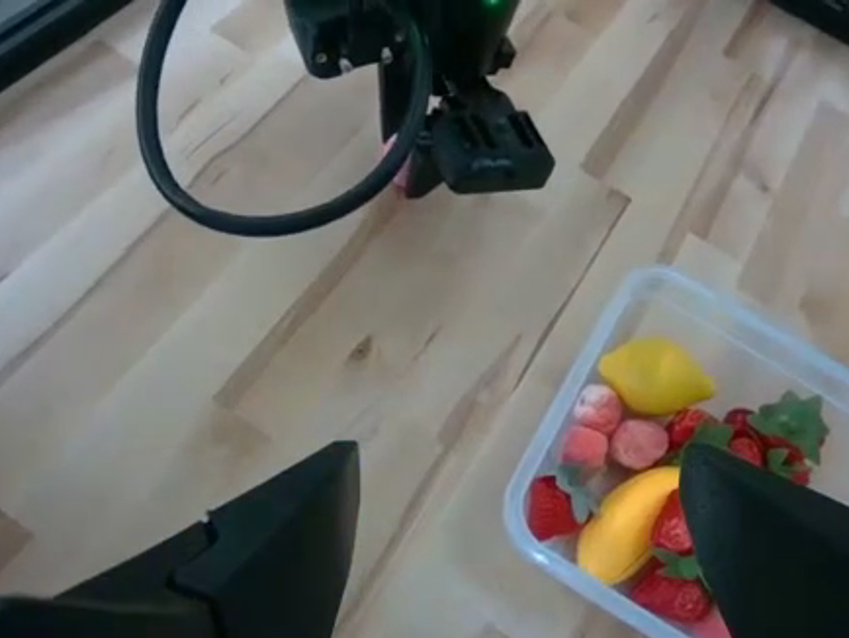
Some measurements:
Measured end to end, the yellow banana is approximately 6.6 cm.
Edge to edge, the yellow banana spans 2.8 cm.
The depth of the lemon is 34.1 cm.
